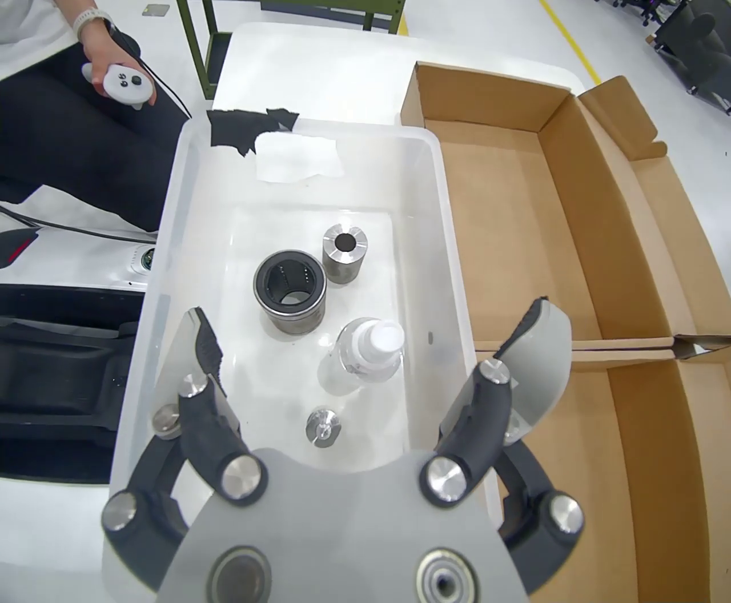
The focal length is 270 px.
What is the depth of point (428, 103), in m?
0.333
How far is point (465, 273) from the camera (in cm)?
28.5
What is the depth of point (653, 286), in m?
0.233
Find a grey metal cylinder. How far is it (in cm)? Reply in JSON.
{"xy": [345, 255], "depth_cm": 22.4}
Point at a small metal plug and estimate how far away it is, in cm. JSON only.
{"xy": [324, 427], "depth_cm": 18.3}
